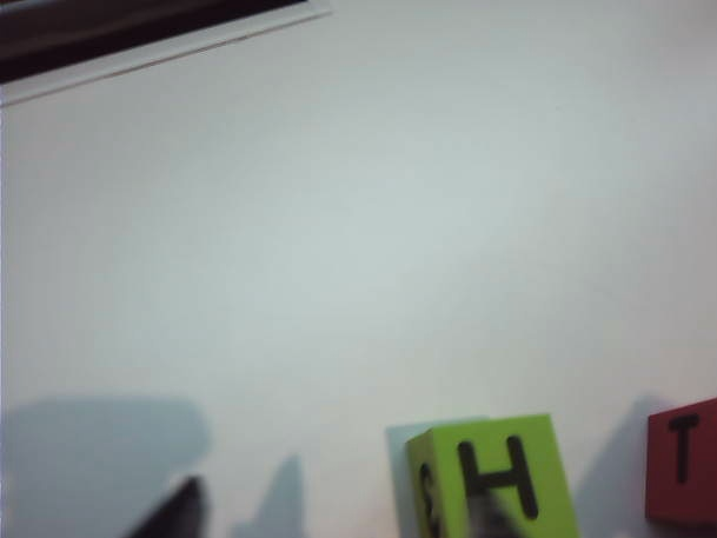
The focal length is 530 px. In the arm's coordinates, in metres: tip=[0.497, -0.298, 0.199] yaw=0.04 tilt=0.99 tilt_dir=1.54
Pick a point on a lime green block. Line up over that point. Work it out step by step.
Lime green block: pixel (513, 453)
Going straight down, the gripper lands at: (322, 536)
Offset right in the picture ≈ 0.069 m
Offset up in the picture ≈ 0.027 m
Picture right, in the arm's axes = (cos(yaw), sin(yaw)) = (cos(0.04), sin(0.04)) = (0.999, 0.040)
Picture up, in the arm's axes = (-sin(yaw), cos(yaw)) = (-0.040, 0.999)
Move = offset right · picture right + offset up · picture up = 0.069 · (0.999, 0.040) + 0.027 · (-0.040, 0.999) = (0.068, 0.030) m
Target = tip + move = (0.497, -0.298) + (0.068, 0.030) = (0.565, -0.268) m
Distance to move = √(0.068² + 0.030²) = 0.074 m
Lined up before the move (within 0.02 m)? 0.074 ≥ 0.02, so no
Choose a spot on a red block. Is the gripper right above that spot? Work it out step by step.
Red block: pixel (699, 453)
Going straight down, the gripper lands at: (322, 536)
Offset right in the picture ≈ 0.158 m
Offset up in the picture ≈ 0.035 m
Picture right, in the arm's axes = (cos(yaw), sin(yaw)) = (cos(0.04), sin(0.04)) = (0.999, 0.040)
Picture up, in the arm's axes = (-sin(yaw), cos(yaw)) = (-0.040, 0.999)
Move = offset right · picture right + offset up · picture up = 0.158 · (0.999, 0.040) + 0.035 · (-0.040, 0.999) = (0.156, 0.041) m
Target = tip + move = (0.497, -0.298) + (0.156, 0.041) = (0.653, -0.257) m
Distance to move = √(0.156² + 0.041²) = 0.161 m
Lined up (within 0.02 m)? 0.161 ≥ 0.02, so no
